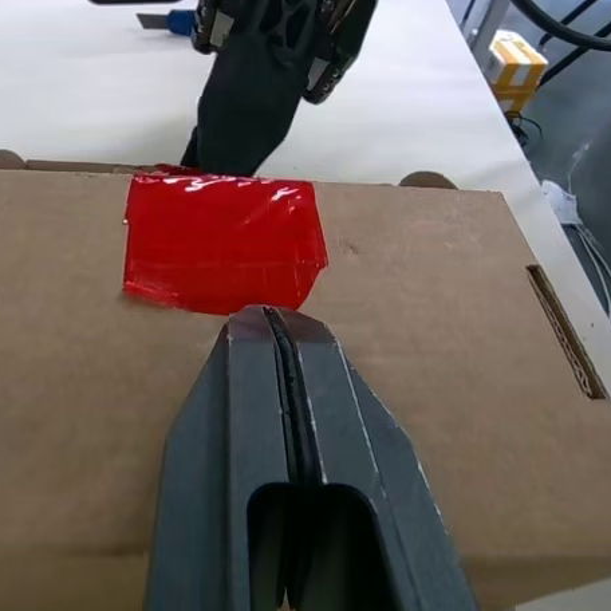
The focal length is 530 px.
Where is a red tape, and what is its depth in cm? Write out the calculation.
Position in the image: (223, 240)
Edge pixels: (127, 232), (327, 256)
Apparent size = √((327 − 127)² + (256 − 232)²) = 201 px
Physical size ≈ 4.5 cm
Distance = focal length × physical size / apparent size = 530 × 4.5 / 201 = 11.9 cm
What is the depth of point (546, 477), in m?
0.09
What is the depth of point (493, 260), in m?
0.12
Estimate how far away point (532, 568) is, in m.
0.09
